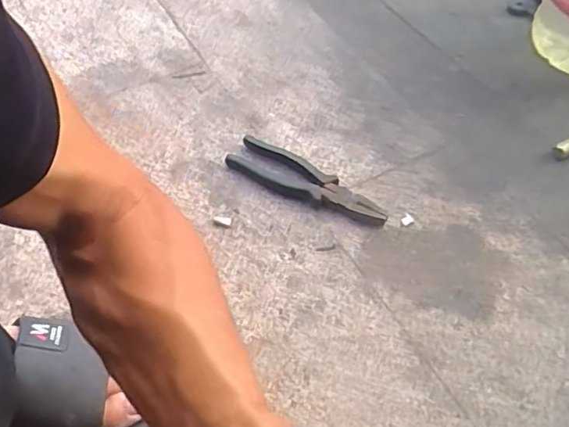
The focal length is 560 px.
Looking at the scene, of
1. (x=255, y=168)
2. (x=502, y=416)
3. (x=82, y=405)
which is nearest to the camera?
(x=82, y=405)

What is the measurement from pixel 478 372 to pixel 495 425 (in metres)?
0.046

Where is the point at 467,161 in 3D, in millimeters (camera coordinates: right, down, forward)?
(217, -62, 677)

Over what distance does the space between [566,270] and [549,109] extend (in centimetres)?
25.0

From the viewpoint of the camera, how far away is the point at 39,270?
1.883 ft

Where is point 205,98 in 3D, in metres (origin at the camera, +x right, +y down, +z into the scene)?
(-0.106, -0.155, 0.751)

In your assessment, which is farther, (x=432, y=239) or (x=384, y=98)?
(x=384, y=98)

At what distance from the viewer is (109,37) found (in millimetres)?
832

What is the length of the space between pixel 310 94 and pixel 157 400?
53.3 cm

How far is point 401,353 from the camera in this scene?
523mm

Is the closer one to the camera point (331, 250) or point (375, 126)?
point (331, 250)

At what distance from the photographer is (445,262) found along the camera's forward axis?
0.589m

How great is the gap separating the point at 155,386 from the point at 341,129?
477mm

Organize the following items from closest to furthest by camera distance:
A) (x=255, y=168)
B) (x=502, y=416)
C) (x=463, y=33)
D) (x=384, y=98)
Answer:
(x=502, y=416) → (x=255, y=168) → (x=384, y=98) → (x=463, y=33)

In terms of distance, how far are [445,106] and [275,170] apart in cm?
25.1

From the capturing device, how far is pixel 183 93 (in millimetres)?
749

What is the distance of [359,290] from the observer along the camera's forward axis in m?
0.567

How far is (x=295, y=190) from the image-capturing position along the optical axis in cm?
62.9

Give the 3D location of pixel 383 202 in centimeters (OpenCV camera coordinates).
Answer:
(11.0, -1.3, 63.1)

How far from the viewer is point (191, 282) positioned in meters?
0.310

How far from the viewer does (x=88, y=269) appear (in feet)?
0.994

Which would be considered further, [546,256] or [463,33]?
[463,33]

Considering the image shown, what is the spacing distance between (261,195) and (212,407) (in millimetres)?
376
